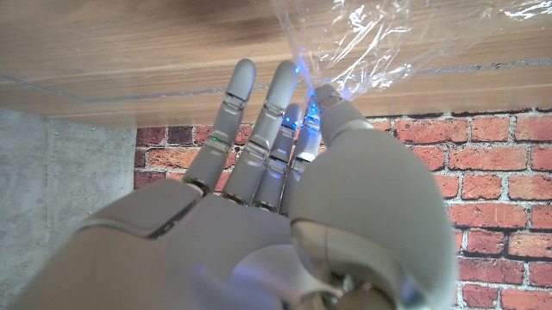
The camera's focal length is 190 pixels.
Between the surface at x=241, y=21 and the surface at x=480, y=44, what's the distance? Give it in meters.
It comes to 0.255 m.
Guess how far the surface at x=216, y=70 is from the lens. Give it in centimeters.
About 25.6 cm.
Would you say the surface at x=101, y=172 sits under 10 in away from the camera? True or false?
False
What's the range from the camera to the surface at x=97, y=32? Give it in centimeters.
The surface at x=97, y=32 sits about 17.7 cm away.
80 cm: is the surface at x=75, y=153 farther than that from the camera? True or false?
False
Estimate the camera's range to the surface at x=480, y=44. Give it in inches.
Somewhere near 8.2 in.
